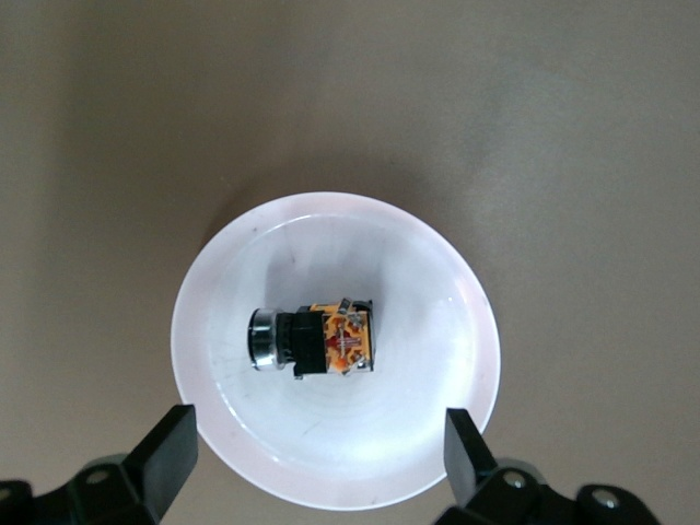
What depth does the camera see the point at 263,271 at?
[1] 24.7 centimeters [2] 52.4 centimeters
1
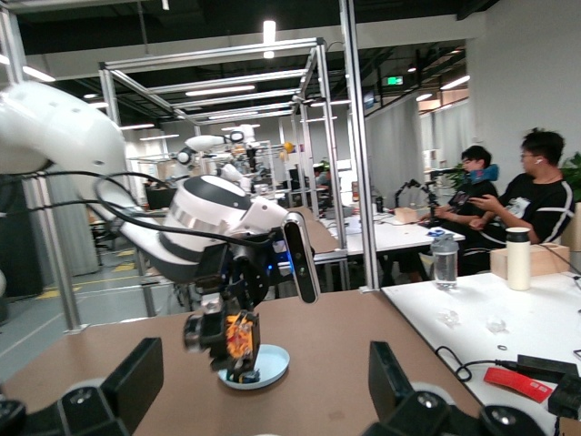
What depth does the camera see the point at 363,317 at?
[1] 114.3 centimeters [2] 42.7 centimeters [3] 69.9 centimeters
1
